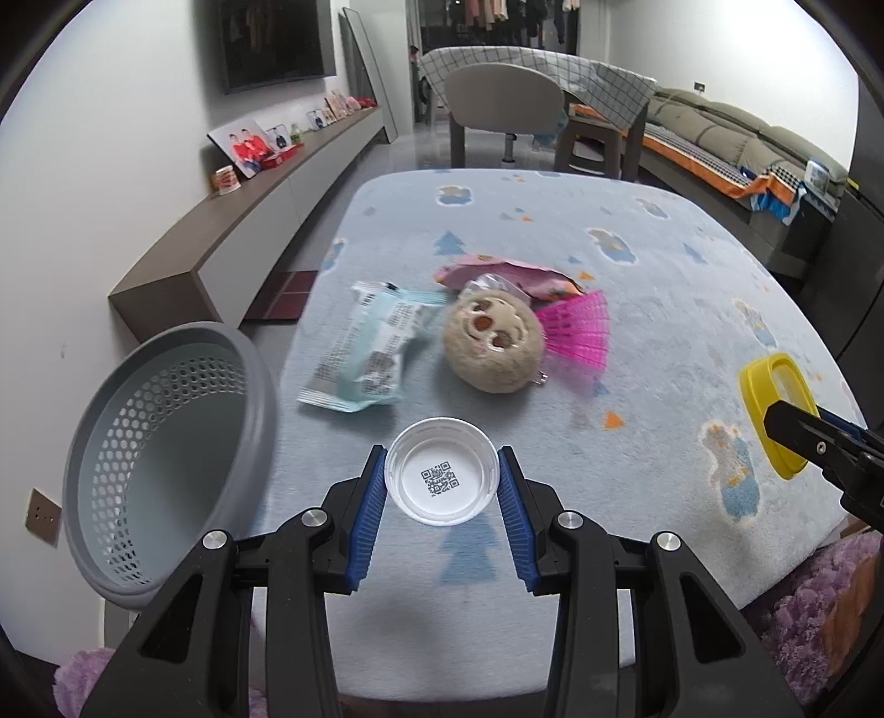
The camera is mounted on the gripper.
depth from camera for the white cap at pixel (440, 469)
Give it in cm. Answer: It's 12.0 cm away.
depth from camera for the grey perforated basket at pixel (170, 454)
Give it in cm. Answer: It's 30.3 cm away.
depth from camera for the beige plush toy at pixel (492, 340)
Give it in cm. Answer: It's 20.5 cm away.
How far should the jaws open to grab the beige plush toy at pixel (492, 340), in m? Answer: 0.066 m wide.
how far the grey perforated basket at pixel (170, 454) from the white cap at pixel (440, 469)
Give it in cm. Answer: Somewhere around 38.1 cm.
